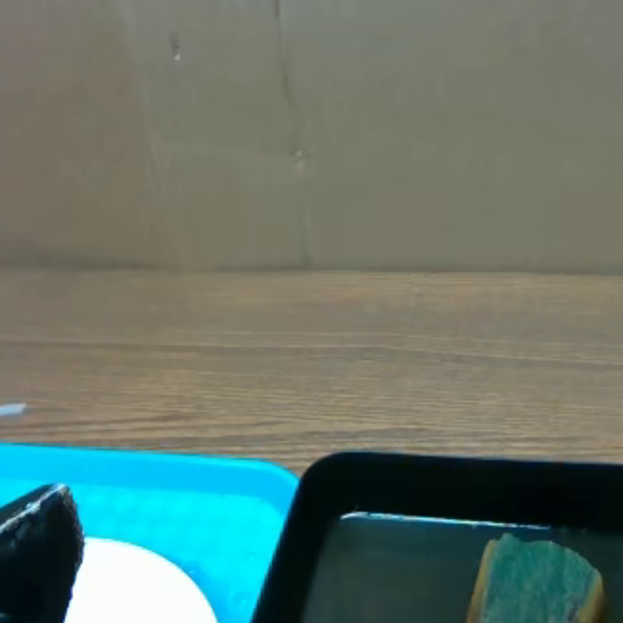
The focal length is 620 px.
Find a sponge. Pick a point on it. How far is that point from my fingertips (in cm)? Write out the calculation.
Where the fingertips would meet: pixel (372, 519), depth: about 9.5 cm
Sponge: pixel (539, 591), depth: about 25.7 cm
Forward = object depth - fingertip depth = 25.7 - 9.5 = 16.2 cm
Right of the fingertips: about 6.9 cm
Down from the fingertips: about 9.0 cm
Total distance = sqrt(forward^2 + right^2 + down^2) = sqrt(16.2^2 + 6.9^2 + 9.0^2) = 19.8 cm
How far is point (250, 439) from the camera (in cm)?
40.9
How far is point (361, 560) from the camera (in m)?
0.31
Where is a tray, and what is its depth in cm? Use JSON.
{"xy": [194, 507], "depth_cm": 35.1}
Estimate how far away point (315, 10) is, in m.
0.55
